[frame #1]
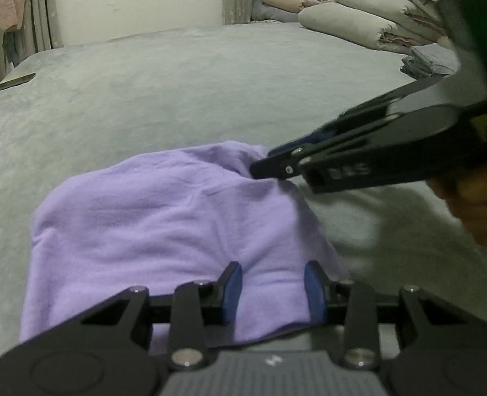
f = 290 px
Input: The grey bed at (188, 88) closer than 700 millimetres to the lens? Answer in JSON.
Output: {"value": true}
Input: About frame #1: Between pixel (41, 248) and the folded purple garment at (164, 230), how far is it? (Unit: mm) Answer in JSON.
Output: {"value_mm": 78}
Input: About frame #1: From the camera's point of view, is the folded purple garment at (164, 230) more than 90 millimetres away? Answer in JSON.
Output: {"value": true}
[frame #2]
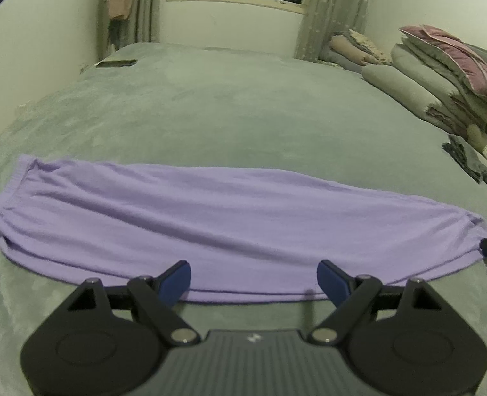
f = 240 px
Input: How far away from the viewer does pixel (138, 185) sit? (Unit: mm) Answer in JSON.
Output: {"value_mm": 217}
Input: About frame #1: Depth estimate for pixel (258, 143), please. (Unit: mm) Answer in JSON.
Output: {"value_mm": 306}
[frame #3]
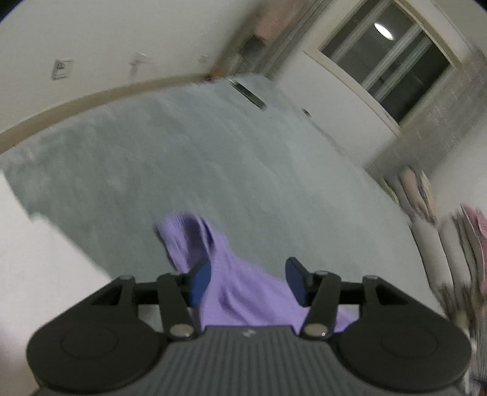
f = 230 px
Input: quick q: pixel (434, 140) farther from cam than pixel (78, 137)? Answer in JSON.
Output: {"value": true}
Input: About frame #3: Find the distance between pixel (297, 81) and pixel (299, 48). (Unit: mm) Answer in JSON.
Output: {"value_mm": 379}
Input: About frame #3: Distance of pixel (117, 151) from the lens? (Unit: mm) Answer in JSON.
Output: {"value_mm": 294}
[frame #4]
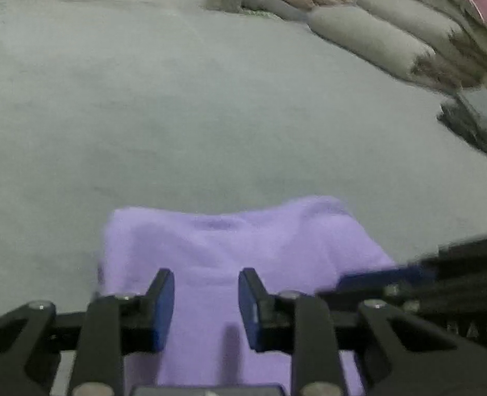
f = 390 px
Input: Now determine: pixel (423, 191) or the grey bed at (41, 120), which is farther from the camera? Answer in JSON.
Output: {"value": "pixel (423, 191)"}
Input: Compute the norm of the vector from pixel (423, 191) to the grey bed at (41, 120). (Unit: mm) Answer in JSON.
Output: {"value_mm": 431}
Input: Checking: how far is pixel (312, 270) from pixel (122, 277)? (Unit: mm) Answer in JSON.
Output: {"value_mm": 110}
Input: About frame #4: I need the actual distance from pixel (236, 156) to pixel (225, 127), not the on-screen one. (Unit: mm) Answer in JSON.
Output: {"value_mm": 70}
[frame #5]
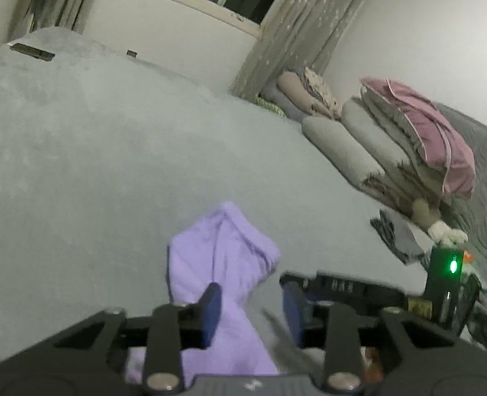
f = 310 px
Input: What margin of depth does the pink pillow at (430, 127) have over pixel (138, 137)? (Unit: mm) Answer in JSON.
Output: {"value_mm": 472}
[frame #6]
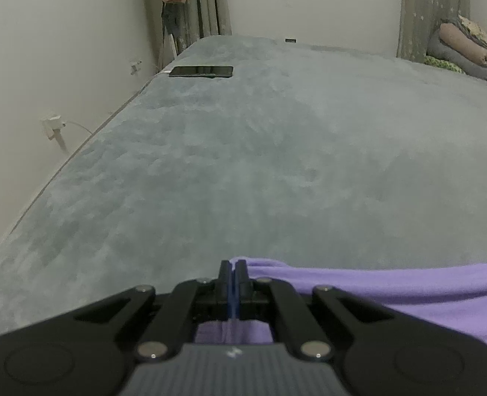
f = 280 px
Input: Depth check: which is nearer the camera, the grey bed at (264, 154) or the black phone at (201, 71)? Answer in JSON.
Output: {"value": "grey bed"}
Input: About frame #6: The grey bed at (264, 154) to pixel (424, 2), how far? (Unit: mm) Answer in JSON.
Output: {"value_mm": 2305}
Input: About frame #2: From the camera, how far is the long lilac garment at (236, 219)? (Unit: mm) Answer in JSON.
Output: {"value_mm": 211}
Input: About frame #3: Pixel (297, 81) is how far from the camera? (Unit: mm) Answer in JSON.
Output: {"value_mm": 2122}
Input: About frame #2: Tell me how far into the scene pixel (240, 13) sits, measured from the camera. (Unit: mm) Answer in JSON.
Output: {"value_mm": 1851}
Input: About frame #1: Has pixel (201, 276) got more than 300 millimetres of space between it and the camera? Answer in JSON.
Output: {"value": false}
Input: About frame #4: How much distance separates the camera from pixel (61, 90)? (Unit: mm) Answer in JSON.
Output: {"value_mm": 429}
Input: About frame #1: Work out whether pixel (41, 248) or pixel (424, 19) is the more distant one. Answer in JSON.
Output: {"value": "pixel (424, 19)"}
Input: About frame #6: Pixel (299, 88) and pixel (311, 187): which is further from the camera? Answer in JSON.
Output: {"value": "pixel (299, 88)"}
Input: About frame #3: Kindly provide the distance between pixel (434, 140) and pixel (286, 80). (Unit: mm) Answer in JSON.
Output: {"value_mm": 1850}
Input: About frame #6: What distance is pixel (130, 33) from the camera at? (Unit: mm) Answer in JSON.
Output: {"value_mm": 1493}
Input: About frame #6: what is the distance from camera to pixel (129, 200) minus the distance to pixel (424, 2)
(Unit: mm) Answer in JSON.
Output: {"value_mm": -1128}
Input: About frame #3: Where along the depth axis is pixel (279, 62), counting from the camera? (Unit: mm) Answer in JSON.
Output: {"value_mm": 1970}
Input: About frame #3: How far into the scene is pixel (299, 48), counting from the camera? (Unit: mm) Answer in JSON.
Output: {"value_mm": 1896}
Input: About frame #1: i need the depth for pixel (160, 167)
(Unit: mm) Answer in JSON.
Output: {"value_mm": 201}
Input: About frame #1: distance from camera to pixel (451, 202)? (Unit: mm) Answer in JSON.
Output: {"value_mm": 152}
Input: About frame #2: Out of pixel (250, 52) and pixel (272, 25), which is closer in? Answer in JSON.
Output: {"value": "pixel (250, 52)"}
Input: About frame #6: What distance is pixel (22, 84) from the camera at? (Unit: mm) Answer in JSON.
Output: {"value_mm": 728}
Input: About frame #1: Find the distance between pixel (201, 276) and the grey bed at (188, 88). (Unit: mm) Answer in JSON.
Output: {"value_mm": 383}
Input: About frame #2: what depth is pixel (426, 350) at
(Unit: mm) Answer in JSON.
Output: {"value_mm": 39}
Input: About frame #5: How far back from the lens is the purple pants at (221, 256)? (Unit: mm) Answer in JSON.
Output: {"value_mm": 386}
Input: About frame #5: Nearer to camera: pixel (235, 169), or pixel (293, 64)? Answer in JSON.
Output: {"value": "pixel (235, 169)"}
